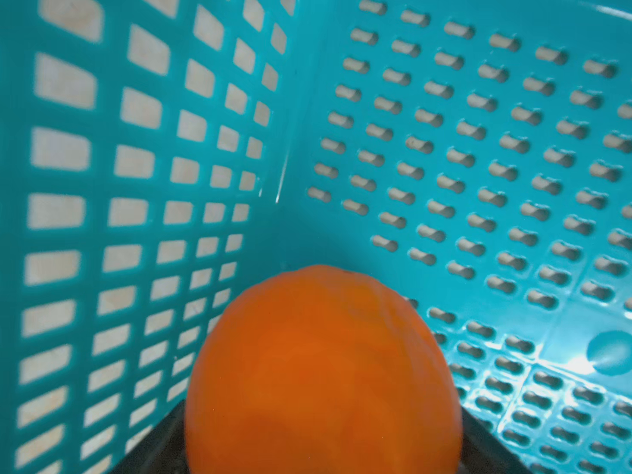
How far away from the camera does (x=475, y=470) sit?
0.229 feet

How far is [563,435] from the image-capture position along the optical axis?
0.114m

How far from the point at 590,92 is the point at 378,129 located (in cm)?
6.5

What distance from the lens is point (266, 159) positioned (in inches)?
3.98

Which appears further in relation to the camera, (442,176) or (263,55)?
(442,176)

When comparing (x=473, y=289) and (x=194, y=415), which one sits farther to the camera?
(x=473, y=289)

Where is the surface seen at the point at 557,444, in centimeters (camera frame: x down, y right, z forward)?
(7.7, 9.5, 11.4)

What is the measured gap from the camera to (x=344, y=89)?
10.4 centimetres

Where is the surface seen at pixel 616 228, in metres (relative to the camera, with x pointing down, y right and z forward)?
(-0.003, 0.100, 0.099)

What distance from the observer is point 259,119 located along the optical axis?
9.2 centimetres

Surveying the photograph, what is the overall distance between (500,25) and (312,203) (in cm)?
7.9

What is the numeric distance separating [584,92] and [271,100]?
0.323ft

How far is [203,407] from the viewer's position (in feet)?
0.213

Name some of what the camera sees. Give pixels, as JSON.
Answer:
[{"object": "oranges", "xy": [319, 374]}]

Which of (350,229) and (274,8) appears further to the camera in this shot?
(350,229)

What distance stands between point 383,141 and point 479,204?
3.9 centimetres

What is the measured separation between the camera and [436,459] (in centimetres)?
6.2

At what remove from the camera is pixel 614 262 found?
0.100 m
